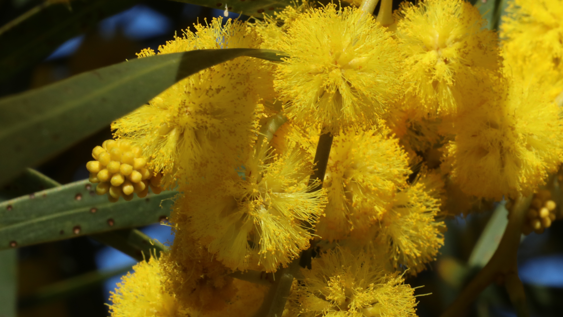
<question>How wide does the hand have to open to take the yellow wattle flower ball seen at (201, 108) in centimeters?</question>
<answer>1</answer>
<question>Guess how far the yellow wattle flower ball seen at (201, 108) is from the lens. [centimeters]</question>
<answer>9</answer>
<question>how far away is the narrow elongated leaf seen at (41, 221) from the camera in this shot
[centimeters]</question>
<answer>11</answer>
